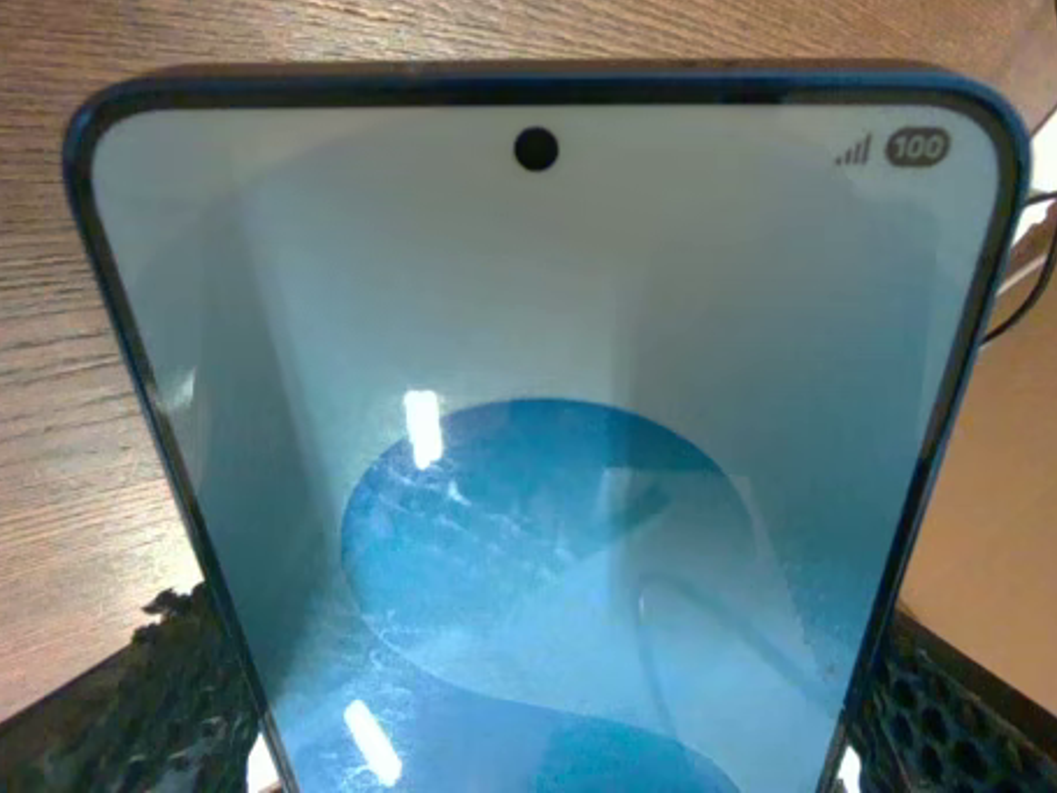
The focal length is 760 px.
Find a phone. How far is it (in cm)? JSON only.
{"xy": [547, 312], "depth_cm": 6.4}
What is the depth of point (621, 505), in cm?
7.4
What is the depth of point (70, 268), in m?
0.118
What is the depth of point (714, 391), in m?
0.067
